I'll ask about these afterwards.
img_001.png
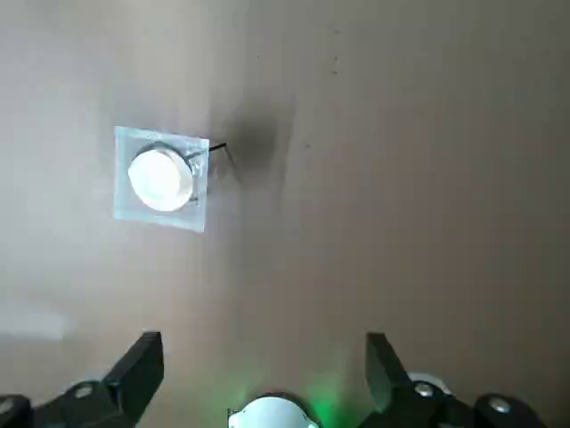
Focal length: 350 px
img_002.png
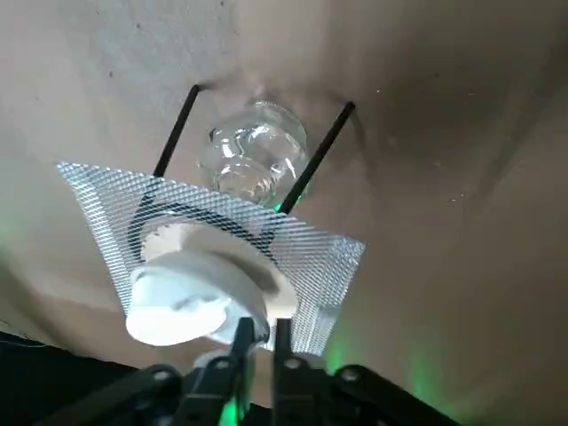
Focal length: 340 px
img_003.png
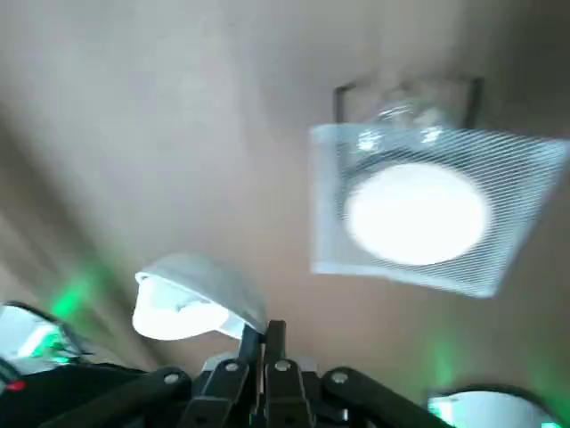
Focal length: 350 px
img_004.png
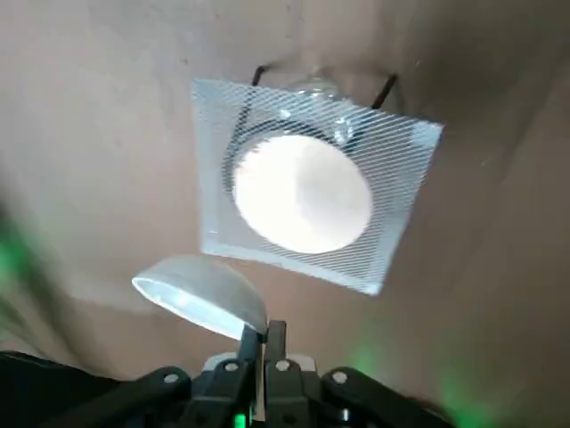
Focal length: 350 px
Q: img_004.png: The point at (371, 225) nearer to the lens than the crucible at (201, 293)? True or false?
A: False.
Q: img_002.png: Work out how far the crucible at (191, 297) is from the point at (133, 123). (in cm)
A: It comes to 19.7 cm.
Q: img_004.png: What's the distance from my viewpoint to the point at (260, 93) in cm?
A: The depth is 17.4 cm.
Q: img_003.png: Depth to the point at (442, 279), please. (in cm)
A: Maybe 24.4 cm.
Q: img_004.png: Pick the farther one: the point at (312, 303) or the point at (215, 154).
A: Looks like the point at (312, 303).
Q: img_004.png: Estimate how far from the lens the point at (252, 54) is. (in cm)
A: Around 28.5 cm.
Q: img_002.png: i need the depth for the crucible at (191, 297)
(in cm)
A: It's about 13.9 cm away.
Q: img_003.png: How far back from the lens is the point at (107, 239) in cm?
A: Maybe 54.9 cm.
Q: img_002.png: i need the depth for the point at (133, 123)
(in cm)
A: It's roughly 28.0 cm from the lens.
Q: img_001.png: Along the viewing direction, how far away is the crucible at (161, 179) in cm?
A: About 44.8 cm.
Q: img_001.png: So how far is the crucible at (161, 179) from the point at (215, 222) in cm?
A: They're about 17.1 cm apart.
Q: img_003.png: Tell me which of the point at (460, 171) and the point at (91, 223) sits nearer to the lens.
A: The point at (460, 171).
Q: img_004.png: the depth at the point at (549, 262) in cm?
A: 33.6 cm or so.
